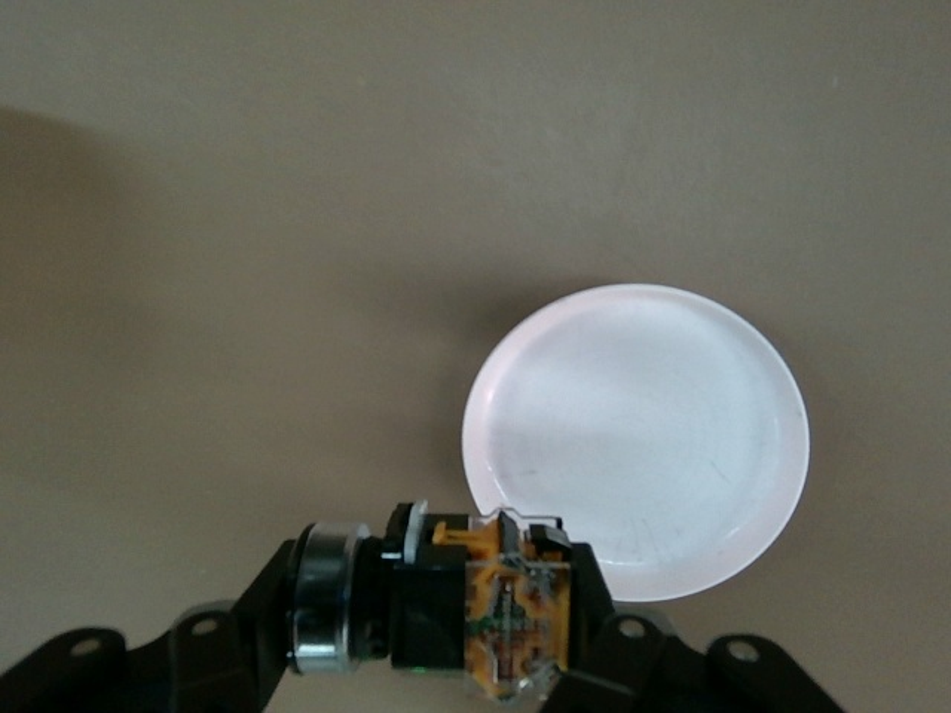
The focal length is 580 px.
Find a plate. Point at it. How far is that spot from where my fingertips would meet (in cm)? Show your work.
Where the fingertips would meet: pixel (441, 568), depth ≈ 16.4 cm
Plate: pixel (635, 415), depth ≈ 32.7 cm
Ahead = object depth − fingertip depth = 32.7 − 16.4 = 16.3 cm
Right of the fingertips ≈ 10.0 cm
Down from the fingertips ≈ -2.8 cm
Total distance = √(ahead² + right² + down²) = √(16.3² + 10.0² + (-2.8)²) = 19.3 cm
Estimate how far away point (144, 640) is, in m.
0.44
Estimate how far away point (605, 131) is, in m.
0.30
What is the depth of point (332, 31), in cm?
31.4
